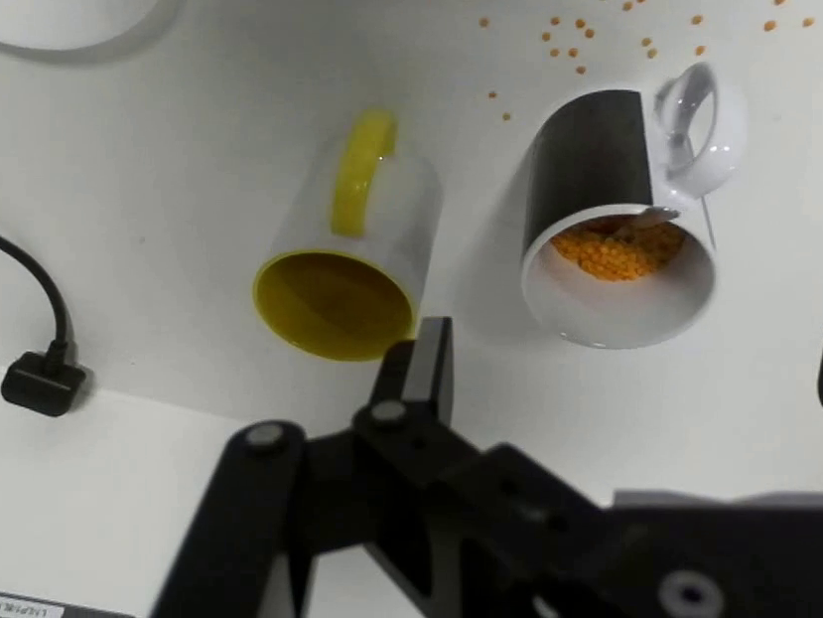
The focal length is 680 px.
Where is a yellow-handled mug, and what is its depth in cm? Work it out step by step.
Location: (340, 281)
Endpoints: (310, 352), (409, 156)
Size in pixels = √((409 − 310)² + (352 − 156)²) = 220 px
Physical size ≈ 11.9 cm
Depth = focal length × physical size ÷ size in pixels = 680 × 11.9 ÷ 220 = 36.8 cm
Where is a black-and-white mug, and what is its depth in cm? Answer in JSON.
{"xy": [617, 164], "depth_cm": 29.9}
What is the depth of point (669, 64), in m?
0.339
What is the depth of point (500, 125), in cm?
37.0
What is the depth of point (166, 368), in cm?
55.2
